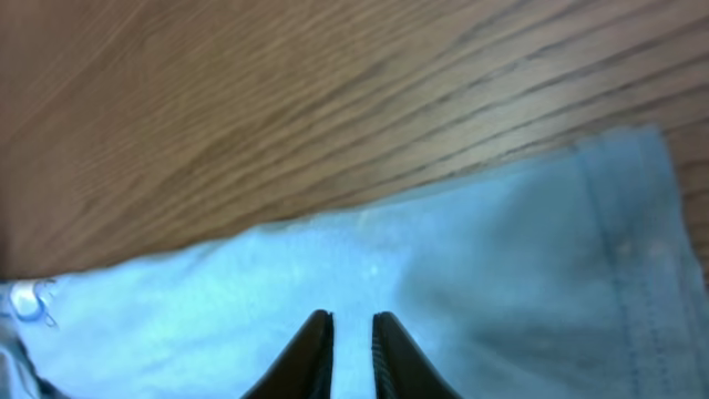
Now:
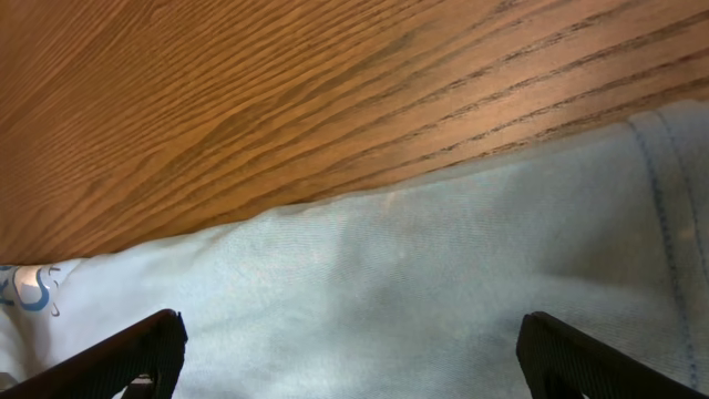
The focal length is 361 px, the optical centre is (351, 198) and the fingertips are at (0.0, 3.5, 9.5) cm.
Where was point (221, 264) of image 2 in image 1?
[209, 279]
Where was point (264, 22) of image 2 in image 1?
[249, 50]
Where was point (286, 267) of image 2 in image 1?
[271, 282]
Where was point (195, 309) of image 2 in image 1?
[185, 323]
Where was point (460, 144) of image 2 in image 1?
[430, 164]
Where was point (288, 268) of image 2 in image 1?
[273, 283]
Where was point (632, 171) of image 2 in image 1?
[575, 191]
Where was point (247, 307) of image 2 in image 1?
[236, 321]
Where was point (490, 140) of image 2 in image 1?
[456, 160]
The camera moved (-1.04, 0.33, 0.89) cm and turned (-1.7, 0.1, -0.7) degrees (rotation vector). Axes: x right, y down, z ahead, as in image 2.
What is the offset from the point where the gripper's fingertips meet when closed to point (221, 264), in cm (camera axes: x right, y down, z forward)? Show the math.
Match in image 1: (209, 279)
Lens distortion: small
Corrected for the turn = (209, 279) rotated by (1.7, -0.1, 0.7) degrees = (208, 266)
Parallax in x = 208 - 221 = -13 px
Pixels from centre = 208 - 351 = -143 px
Depth = (focal length * move right - pixels from centre * move ahead) / parallax = (361 * (-1.04) - (-143) * 0.89) / (-13) = (-375.44 - (-127.27)) / (-13) = -248.17 / (-13) = 19.1 cm
Right of the camera = (x - centre x) * depth / focal length = (221 - 351) * 19.1 / 361 = -6.9 cm
Down from the camera = (y - centre y) * depth / focal length = (264 - 198) * 19.1 / 361 = 3.5 cm
From the fingertips = (right, down, depth) - fingertips = (-6.9, 3.5, 19.1) - (0.0, 3.5, 9.5) = (-6.9, 0.0, 9.6) cm
If I closed now, would that point be between the fingertips? no
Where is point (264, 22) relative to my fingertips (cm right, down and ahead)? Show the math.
Match in image 1: (249, 50)
Lens distortion: small
Corrected for the turn = (249, 50) rotated by (1.7, -0.1, 0.7) degrees = (249, 36)
Parallax in x = 249 - 264 = -15 px
Pixels from centre = 249 - 351 = -102 px
Depth = (focal length * move right - pixels from centre * move ahead) / parallax = (361 * (-1.04) - (-102) * 0.89) / (-15) = (-375.44 - (-90.78)) / (-15) = -284.66 / (-15) = 19.0 cm
Right of the camera = (x - centre x) * depth / focal length = (264 - 351) * 19.0 / 361 = -4.6 cm
Down from the camera = (y - centre y) * depth / focal length = (22 - 198) * 19.0 / 361 = -9.3 cm
From the fingertips = (right, down, depth) - fingertips = (-4.6, -9.3, 19.0) - (0.0, 3.5, 9.5) = (-4.6, -12.8, 9.5) cm
If I closed now, would that point be between the fingertips? no
